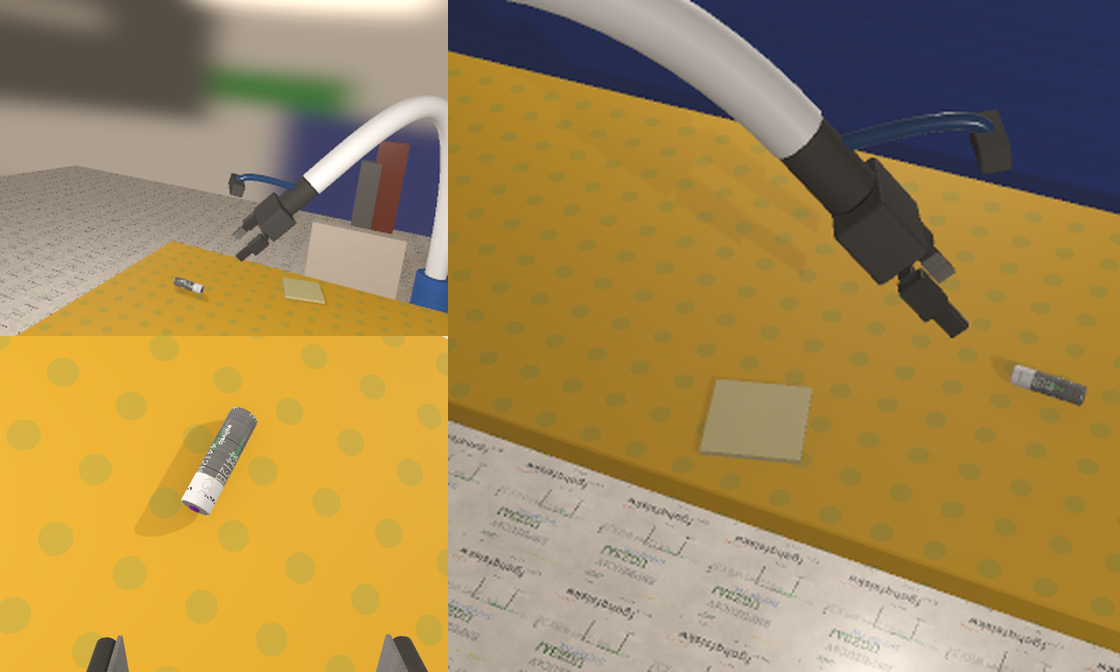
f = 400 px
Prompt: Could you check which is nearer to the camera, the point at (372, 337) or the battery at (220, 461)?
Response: battery at (220, 461)

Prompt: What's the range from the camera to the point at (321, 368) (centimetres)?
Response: 26.8

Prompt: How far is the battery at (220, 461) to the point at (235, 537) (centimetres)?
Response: 4.7

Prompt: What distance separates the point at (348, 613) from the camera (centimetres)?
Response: 23.9

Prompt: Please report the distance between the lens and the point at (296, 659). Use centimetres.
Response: 22.9

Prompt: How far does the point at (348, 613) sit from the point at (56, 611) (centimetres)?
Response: 16.7

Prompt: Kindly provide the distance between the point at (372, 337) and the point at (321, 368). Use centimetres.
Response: 4.8

